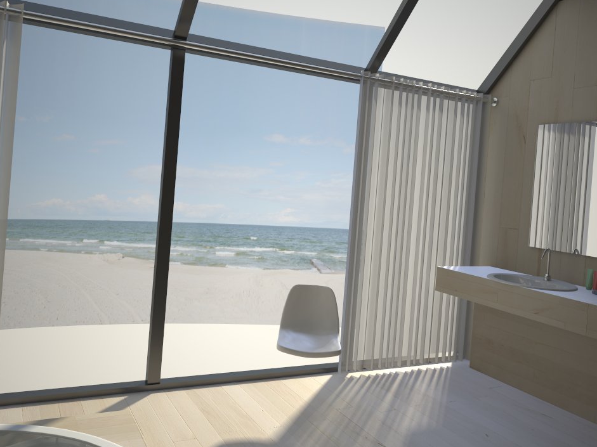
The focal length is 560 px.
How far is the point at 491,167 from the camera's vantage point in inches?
172

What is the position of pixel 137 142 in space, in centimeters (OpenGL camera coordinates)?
(-380, 190, -1316)

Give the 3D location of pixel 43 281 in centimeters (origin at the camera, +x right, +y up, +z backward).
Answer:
(-567, -129, -1262)

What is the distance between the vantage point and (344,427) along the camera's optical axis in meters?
3.12

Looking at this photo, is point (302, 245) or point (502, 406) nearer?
point (502, 406)

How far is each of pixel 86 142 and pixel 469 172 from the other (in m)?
10.5

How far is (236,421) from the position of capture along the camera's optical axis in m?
3.09

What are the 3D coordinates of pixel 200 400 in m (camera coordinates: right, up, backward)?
(-0.57, -1.02, -3.34)

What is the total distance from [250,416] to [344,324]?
3.30ft

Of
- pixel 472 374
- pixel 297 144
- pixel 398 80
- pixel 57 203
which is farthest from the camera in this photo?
pixel 297 144

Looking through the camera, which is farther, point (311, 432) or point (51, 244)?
point (51, 244)

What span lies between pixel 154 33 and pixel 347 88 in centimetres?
1150

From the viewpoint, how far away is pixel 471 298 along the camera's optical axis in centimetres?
382

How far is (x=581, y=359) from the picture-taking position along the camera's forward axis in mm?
3534

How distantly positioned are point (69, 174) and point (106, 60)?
2732mm

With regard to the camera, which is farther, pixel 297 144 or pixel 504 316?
pixel 297 144

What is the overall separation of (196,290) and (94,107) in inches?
195

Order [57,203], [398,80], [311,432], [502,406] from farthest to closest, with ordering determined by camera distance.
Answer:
[57,203] > [398,80] > [502,406] > [311,432]

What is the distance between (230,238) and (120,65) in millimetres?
4856

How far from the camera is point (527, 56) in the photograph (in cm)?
408

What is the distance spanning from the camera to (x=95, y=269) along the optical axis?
515 inches

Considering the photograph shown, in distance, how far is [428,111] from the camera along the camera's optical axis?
4.03m

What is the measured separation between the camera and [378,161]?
388cm
